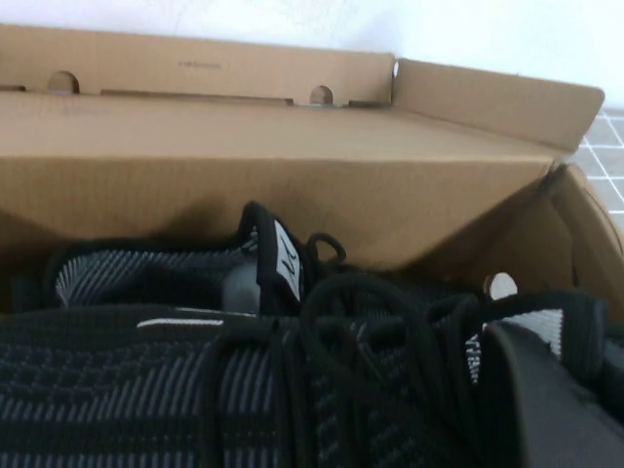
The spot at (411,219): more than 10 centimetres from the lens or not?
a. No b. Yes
b
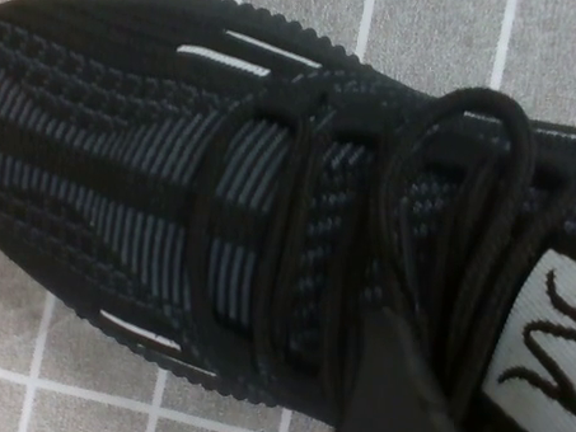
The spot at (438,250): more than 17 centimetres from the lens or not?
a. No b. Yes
a
